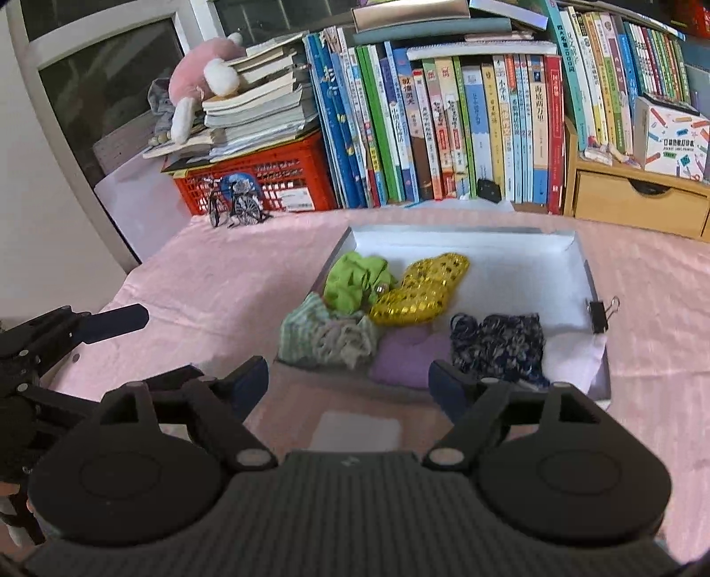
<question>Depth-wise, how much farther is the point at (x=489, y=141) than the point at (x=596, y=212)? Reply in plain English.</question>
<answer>The point at (x=489, y=141) sits deeper in the scene than the point at (x=596, y=212), by 6.8 cm.</answer>
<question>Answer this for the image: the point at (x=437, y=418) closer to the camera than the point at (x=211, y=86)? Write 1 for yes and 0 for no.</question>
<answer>1</answer>
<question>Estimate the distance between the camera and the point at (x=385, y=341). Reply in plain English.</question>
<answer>The depth at the point at (x=385, y=341) is 28.6 cm.</answer>
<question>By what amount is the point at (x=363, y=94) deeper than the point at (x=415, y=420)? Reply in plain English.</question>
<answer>The point at (x=363, y=94) sits deeper in the scene than the point at (x=415, y=420), by 15.8 cm.</answer>
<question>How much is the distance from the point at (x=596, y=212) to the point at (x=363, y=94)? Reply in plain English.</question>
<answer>The actual distance between the point at (x=596, y=212) and the point at (x=363, y=94) is close to 36.9 cm.</answer>
